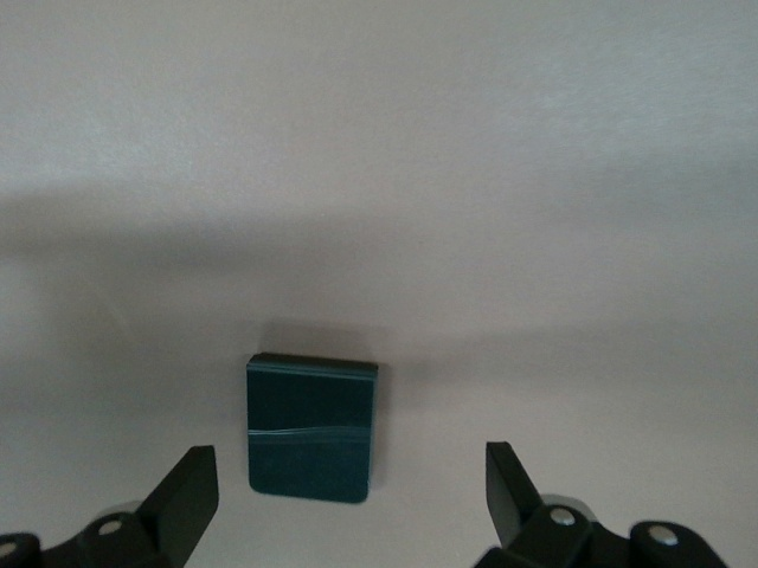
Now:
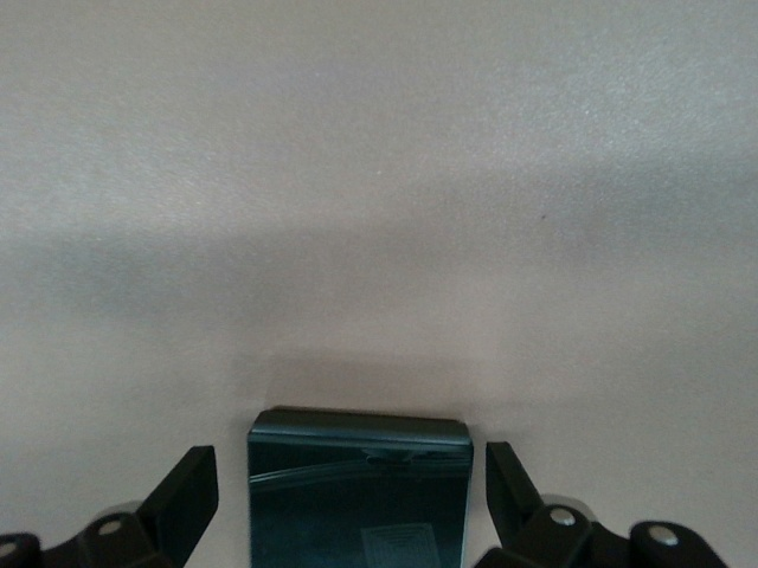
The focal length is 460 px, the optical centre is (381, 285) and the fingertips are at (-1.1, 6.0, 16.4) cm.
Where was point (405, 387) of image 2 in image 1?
[346, 343]
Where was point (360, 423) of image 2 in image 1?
[318, 363]
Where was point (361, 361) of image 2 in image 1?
[320, 326]
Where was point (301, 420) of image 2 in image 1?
[282, 360]
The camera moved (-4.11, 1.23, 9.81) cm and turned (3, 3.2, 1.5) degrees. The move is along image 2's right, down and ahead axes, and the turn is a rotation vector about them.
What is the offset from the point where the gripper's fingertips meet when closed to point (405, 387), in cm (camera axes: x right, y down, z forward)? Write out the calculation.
In image 1: (346, 343)
Lens distortion: small
With the camera's turn undone = (346, 343) rotated by (-3, -3.2, -1.5) degrees = (322, 369)
Parallax in x = 322 - 405 = -83 px
Pixels from centre = 322 - 381 = -59 px
Depth = (focal length * move right - pixels from centre * move ahead) / parallax = (460 * (-4.11) - (-59) * 9.81) / (-83) = (-1890.6 - (-578.79)) / (-83) = -1311.81 / (-83) = 15.8 cm
Right of the camera = (x - centre x) * depth / focal length = (405 - 381) * 15.8 / 460 = 0.8 cm
Down from the camera = (y - centre y) * depth / focal length = (387 - 285) * 15.8 / 460 = 3.5 cm
Offset = (right, down, depth) - fingertips = (0.8, 3.5, 15.8) - (-1.1, 6.0, 16.4) = (1.9, -2.5, -0.6) cm
Between the fingers? no
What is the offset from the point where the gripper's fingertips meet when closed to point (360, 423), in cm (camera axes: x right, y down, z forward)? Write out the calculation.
In image 1: (318, 363)
Lens distortion: small
With the camera's turn undone = (318, 363) rotated by (-3, -3.2, -1.5) degrees = (293, 391)
Parallax in x = 293 - 360 = -67 px
Pixels from centre = 293 - 381 = -88 px
Depth = (focal length * move right - pixels from centre * move ahead) / parallax = (460 * (-4.11) - (-88) * 9.81) / (-67) = (-1890.6 - (-863.28)) / (-67) = -1027.32 / (-67) = 15.3 cm
Right of the camera = (x - centre x) * depth / focal length = (360 - 381) * 15.3 / 460 = -0.7 cm
Down from the camera = (y - centre y) * depth / focal length = (423 - 285) * 15.3 / 460 = 4.6 cm
Offset = (right, down, depth) - fingertips = (-0.7, 4.6, 15.3) - (-1.1, 6.0, 16.4) = (0.4, -1.4, -1.1) cm
Between the fingers? maybe
